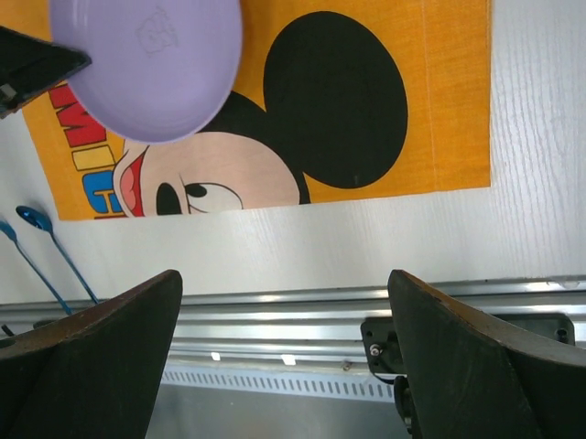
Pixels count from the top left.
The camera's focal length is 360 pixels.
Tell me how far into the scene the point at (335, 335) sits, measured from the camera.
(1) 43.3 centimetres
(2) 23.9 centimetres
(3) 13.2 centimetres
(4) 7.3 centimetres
1
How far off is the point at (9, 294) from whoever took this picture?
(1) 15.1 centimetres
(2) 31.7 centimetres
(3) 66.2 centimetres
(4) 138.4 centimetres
3
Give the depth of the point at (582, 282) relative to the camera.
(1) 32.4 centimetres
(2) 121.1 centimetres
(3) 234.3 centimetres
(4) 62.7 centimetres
1
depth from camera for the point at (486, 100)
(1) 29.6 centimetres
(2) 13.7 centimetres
1
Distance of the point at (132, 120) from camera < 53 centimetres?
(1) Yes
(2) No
1
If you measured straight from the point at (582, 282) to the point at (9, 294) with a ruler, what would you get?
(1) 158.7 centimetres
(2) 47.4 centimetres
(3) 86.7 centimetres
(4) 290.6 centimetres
3
